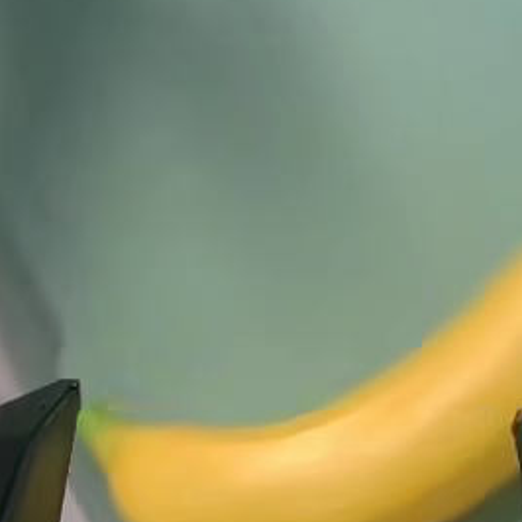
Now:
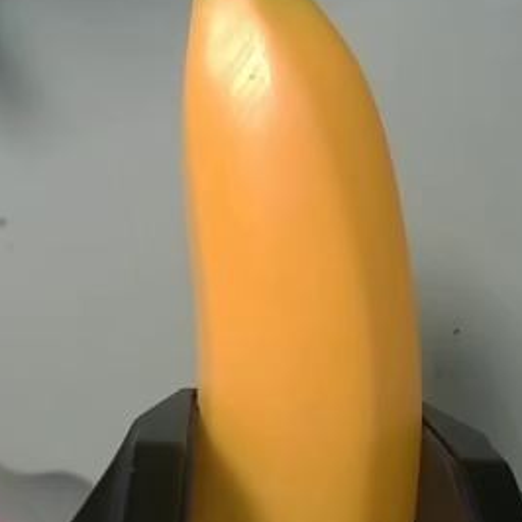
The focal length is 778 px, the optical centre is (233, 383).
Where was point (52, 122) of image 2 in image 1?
[190, 129]
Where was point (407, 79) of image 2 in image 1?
[493, 170]
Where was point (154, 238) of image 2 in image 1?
[244, 247]
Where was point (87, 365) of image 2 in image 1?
[159, 338]
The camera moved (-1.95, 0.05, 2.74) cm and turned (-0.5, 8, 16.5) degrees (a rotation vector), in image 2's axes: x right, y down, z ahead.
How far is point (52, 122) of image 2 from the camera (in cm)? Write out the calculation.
In image 1: (190, 129)
Lens distortion: small
With the camera's turn undone = (190, 129) rotated by (0.5, -8, -16.5) degrees = (7, 154)
Shift in x = 7 − 52 = -45 px
Pixels from centre = 7 − 233 = -226 px
Depth = (focal length × move right − pixels from centre × move ahead) ÷ shift = (778 × (-1.95) − (-226) × 2.74) ÷ (-45) = (-1517.1 − (-619.24)) ÷ (-45) = -897.86 ÷ (-45) = 20.0 cm
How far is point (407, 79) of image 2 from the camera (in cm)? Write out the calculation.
In image 1: (493, 170)
Lens distortion: small
With the camera's turn undone = (493, 170) rotated by (0.5, -8, -16.5) degrees = (310, 121)
Shift in x = 310 − 407 = -97 px
Pixels from centre = 310 − 233 = 77 px
Depth = (focal length × move right − pixels from centre × move ahead) ÷ shift = (778 × (-1.95) − 77 × 2.74) ÷ (-97) = (-1517.1 − 210.98) ÷ (-97) = -1728.08 ÷ (-97) = 17.8 cm
